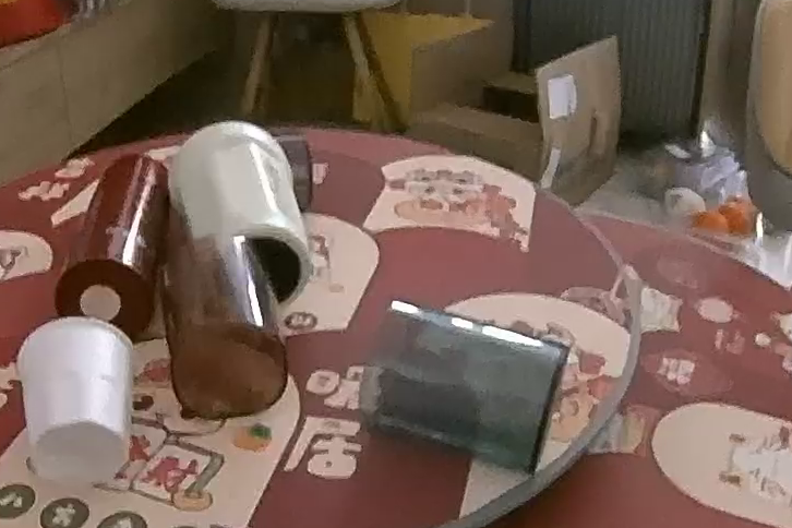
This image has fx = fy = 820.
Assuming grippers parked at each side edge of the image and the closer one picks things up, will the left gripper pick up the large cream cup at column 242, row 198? Yes.
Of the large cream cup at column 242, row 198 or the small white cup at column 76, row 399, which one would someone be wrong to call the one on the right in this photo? The small white cup.
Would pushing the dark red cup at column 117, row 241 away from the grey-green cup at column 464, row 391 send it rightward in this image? No.
